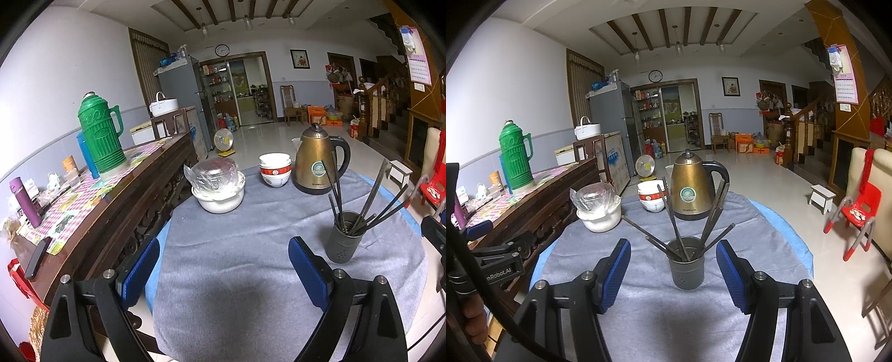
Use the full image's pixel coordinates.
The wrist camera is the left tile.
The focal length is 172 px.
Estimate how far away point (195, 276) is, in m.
0.37
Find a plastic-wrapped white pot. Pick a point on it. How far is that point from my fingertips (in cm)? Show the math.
Where the fingertips would meet: pixel (222, 235), depth ≈ 13.1 cm
Plastic-wrapped white pot: pixel (219, 189), depth ≈ 50.4 cm
Ahead = object depth - fingertip depth = 50.4 - 13.1 = 37.3 cm
Right of the fingertips ≈ -1.0 cm
Down from the fingertips ≈ -3.9 cm
Straight-line distance = sqrt(ahead^2 + right^2 + down^2) = sqrt(37.3^2 + (-1.0)^2 + (-3.9)^2) = 37.5 cm
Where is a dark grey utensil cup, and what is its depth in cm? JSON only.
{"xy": [344, 240], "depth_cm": 26.9}
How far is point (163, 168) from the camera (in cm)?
63.9
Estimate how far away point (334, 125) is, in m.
3.30
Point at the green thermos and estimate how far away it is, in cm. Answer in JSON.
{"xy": [100, 136], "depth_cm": 45.0}
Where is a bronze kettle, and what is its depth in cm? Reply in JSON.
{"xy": [318, 161], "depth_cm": 47.9}
